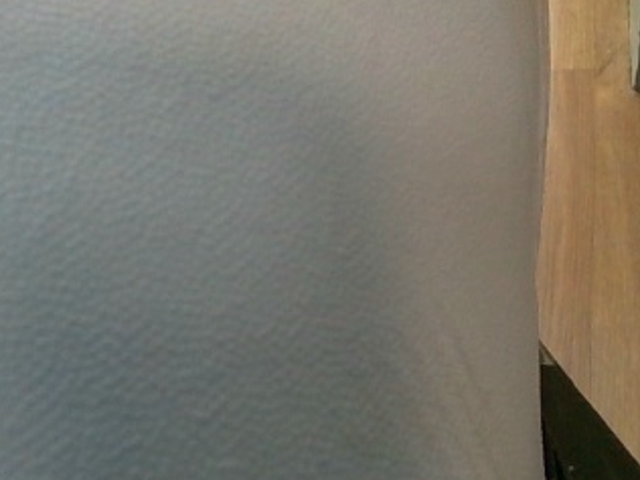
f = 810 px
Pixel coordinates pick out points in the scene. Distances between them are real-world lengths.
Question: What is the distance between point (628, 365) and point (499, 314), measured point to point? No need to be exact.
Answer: 558 millimetres.

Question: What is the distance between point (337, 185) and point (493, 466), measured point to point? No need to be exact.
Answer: 28 millimetres.

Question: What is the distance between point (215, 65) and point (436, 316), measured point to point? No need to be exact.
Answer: 28 millimetres.

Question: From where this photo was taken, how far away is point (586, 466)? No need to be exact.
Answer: 72 millimetres.

